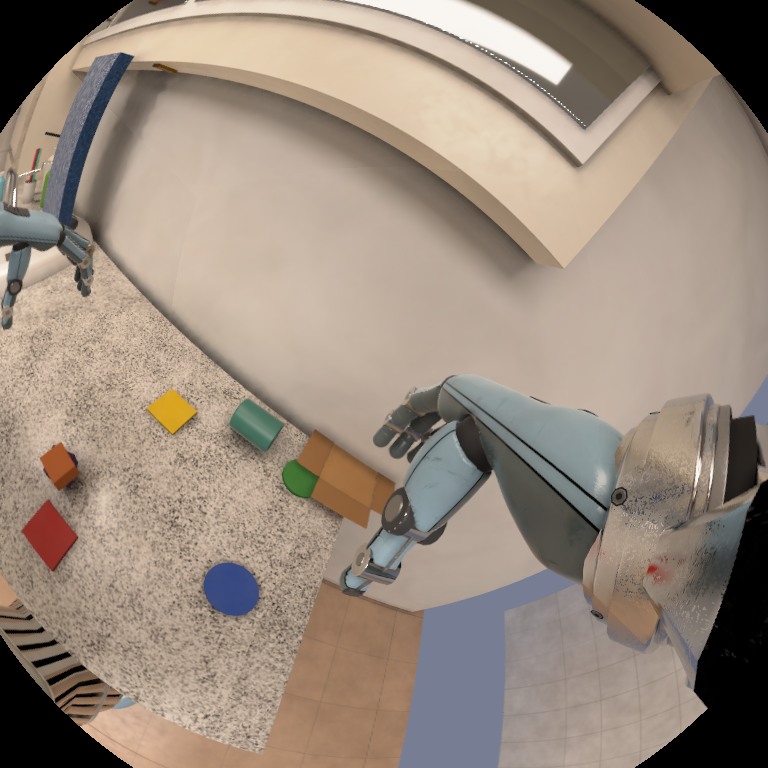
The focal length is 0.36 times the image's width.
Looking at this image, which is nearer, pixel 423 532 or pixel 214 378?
pixel 423 532

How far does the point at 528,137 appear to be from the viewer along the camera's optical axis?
0.217 meters

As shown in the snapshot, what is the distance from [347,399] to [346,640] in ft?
4.333

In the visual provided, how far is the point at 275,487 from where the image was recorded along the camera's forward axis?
1.620ft

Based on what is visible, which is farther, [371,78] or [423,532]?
[371,78]

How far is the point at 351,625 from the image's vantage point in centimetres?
105.0

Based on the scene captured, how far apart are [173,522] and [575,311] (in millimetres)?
805

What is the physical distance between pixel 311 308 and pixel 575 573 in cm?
55.5

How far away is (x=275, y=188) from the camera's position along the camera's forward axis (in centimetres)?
41.7

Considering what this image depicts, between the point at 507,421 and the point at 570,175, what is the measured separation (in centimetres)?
37.8

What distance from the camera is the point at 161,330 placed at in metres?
0.528

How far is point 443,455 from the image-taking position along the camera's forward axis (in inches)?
4.04

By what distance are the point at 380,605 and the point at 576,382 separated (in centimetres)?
153.4

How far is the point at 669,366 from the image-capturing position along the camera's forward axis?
1.384 ft

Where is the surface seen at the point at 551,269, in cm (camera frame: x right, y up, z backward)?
(30.6, 20.9, -41.0)

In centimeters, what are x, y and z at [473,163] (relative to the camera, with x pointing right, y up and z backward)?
(11.1, 27.3, -25.3)

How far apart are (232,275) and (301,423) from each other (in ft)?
1.294

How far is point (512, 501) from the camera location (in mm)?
66

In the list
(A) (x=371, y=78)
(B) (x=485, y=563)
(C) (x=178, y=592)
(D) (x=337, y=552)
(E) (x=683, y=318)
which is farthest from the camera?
(D) (x=337, y=552)

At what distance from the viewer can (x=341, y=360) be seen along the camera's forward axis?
0.570 metres

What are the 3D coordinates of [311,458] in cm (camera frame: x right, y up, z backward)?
(-16.2, -16.7, -58.9)

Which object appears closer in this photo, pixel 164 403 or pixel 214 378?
pixel 164 403

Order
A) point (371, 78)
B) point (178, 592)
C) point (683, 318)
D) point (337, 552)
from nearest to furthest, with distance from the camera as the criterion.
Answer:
point (371, 78)
point (178, 592)
point (683, 318)
point (337, 552)
